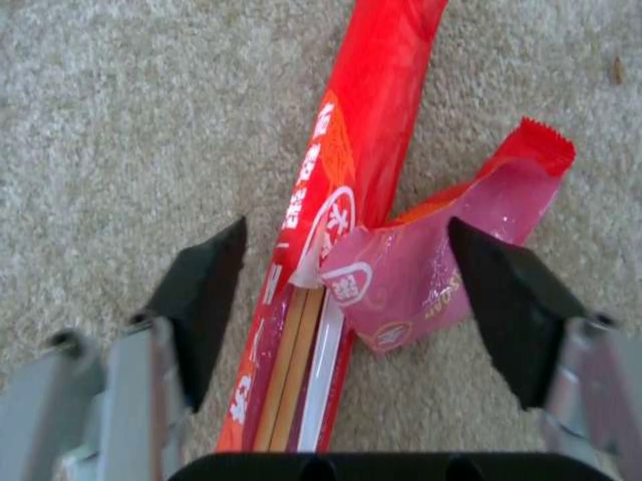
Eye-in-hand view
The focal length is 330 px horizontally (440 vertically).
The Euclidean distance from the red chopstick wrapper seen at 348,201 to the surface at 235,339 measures 2.2 inches.
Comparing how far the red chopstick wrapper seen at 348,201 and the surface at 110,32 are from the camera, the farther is the surface at 110,32.
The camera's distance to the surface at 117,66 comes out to 5.6 inches.
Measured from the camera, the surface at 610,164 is 5.2 inches away.
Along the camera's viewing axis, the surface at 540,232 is 4.9 inches out.
